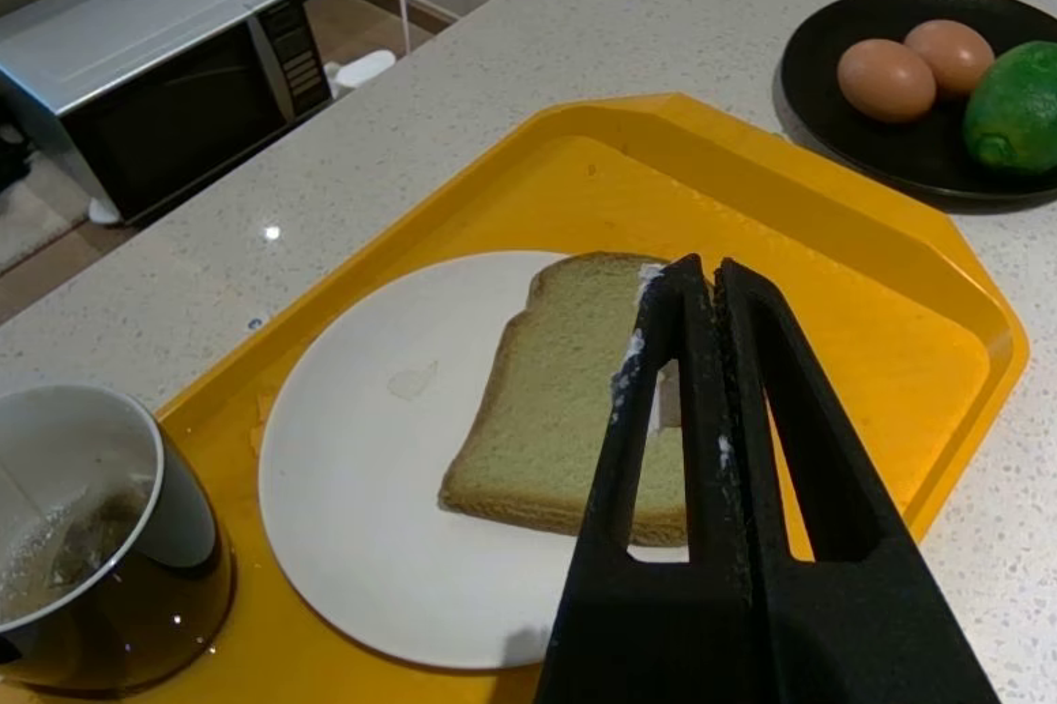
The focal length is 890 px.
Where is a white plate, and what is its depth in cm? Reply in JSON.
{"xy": [369, 467], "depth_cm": 38.5}
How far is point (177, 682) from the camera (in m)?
0.337
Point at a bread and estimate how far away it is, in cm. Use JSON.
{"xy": [559, 399], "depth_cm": 38.6}
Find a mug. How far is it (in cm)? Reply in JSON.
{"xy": [41, 534], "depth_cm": 32.9}
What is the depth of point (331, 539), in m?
0.362
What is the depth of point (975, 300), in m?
0.434
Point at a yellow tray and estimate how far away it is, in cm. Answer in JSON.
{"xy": [887, 277], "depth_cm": 45.8}
